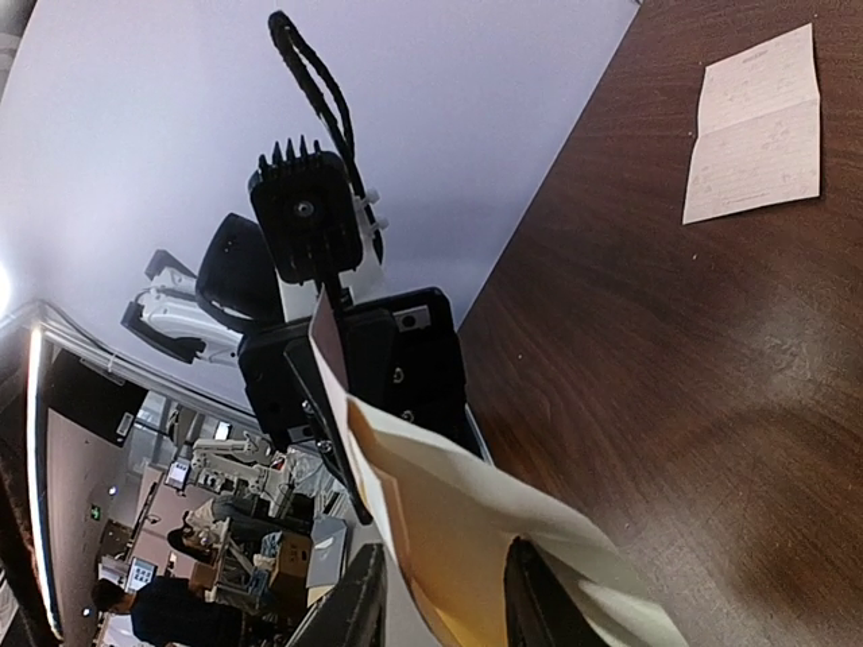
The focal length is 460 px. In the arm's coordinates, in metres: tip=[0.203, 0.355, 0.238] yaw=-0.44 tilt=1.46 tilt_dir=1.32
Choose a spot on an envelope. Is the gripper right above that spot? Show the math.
Envelope: pixel (499, 541)
Spot straight below the gripper: (445, 565)
Offset right in the picture ≈ 0.011 m
Offset up in the picture ≈ 0.003 m
Picture right, in the arm's axes = (cos(yaw), sin(yaw)) = (cos(-0.44), sin(-0.44)) = (0.905, -0.426)
Picture up, in the arm's axes = (-sin(yaw), cos(yaw)) = (0.426, 0.905)
Move = offset right × picture right + offset up × picture up = 0.011 × (0.905, -0.426) + 0.003 × (0.426, 0.905) = (0.011, -0.002) m
Target = tip + move = (0.203, 0.355) + (0.011, -0.002) = (0.214, 0.353) m
Distance to move = √(0.011² + (-0.002)²) = 0.011 m
Lined up (within 0.02 m)? 0.011 < 0.02, so yes
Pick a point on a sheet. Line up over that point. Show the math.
Sheet: pixel (755, 124)
Spot straight below the gripper: (445, 565)
Offset right in the picture ≈ 0.190 m
Offset up in the picture ≈ 0.306 m
Picture right, in the arm's axes = (cos(yaw), sin(yaw)) = (cos(-0.44), sin(-0.44)) = (0.905, -0.426)
Picture up, in the arm's axes = (-sin(yaw), cos(yaw)) = (0.426, 0.905)
Move = offset right × picture right + offset up × picture up = 0.190 × (0.905, -0.426) + 0.306 × (0.426, 0.905) = (0.302, 0.196) m
Target = tip + move = (0.203, 0.355) + (0.302, 0.196) = (0.505, 0.551) m
Distance to move = √(0.302² + 0.196²) = 0.360 m
Lined up already (within 0.02 m)? 0.360 ≥ 0.02, so no
